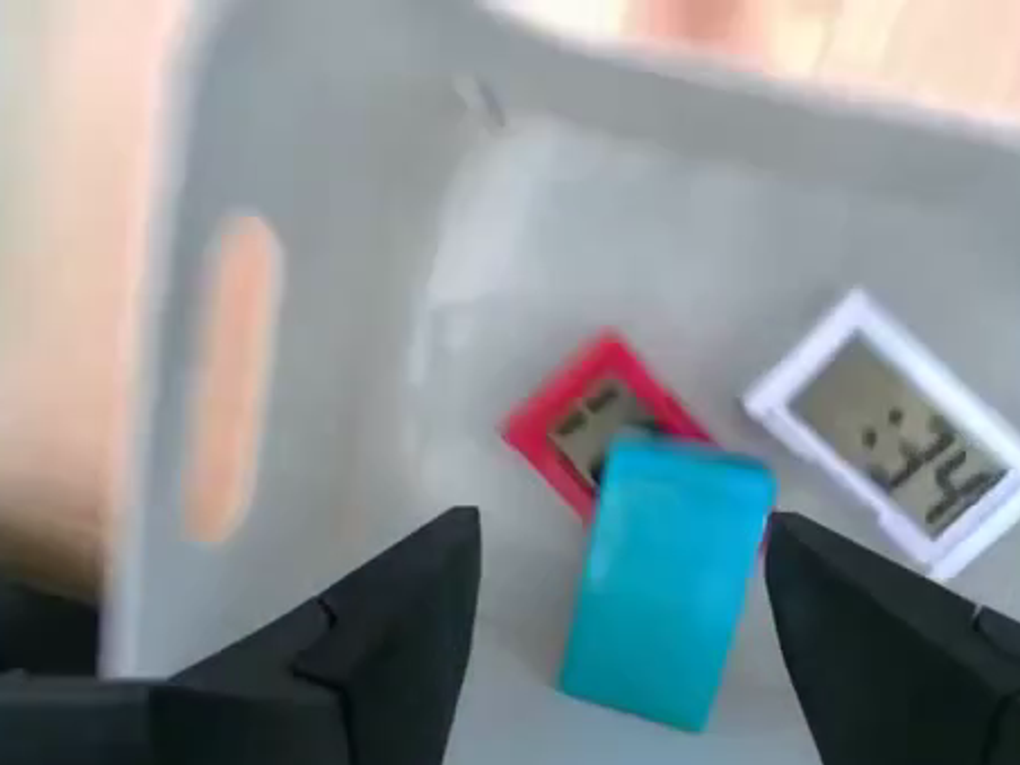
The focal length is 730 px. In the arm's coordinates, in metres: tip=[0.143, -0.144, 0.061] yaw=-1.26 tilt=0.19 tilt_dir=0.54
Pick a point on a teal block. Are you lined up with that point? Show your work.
Teal block: at (664, 581)
Spot straight below the gripper: (611, 472)
Offset right in the image ~ 0.011 m
Offset up in the image ~ -0.024 m
Image right, in the arm's axes = (cos(yaw), sin(yaw)) = (cos(-1.26), sin(-1.26)) = (0.306, -0.952)
Image up, in the arm's axes = (-sin(yaw), cos(yaw)) = (0.952, 0.306)
Move = offset right * image right + offset up * image up = 0.011 * (0.306, -0.952) + (-0.024) * (0.952, 0.306) = (-0.019, -0.018) m
Goal = tip + move = (0.143, -0.144) + (-0.019, -0.018) = (0.124, -0.162) m
Distance to move = sqrt((-0.019)**2 + (-0.018)**2) = 0.026 m
Lined up (within 0.02 m)? 0.026 >= 0.02, so no
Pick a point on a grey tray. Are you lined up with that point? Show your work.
Grey tray: at (312, 269)
Spot straight below the gripper: (611, 472)
Offset right in the image ~ -0.074 m
Offset up in the image ~ 0.043 m
Image right, in the arm's axes = (cos(yaw), sin(yaw)) = (cos(-1.26), sin(-1.26)) = (0.306, -0.952)
Image up, in the arm's axes = (-sin(yaw), cos(yaw)) = (0.952, 0.306)
Move = offset right * image right + offset up * image up = -0.074 * (0.306, -0.952) + 0.043 * (0.952, 0.306) = (0.018, 0.084) m
Goal = tip + move = (0.143, -0.144) + (0.018, 0.084) = (0.161, -0.060) m
Distance to move = sqrt(0.018**2 + 0.084**2) = 0.086 m
Lined up (within 0.02 m)? 0.086 >= 0.02, so no
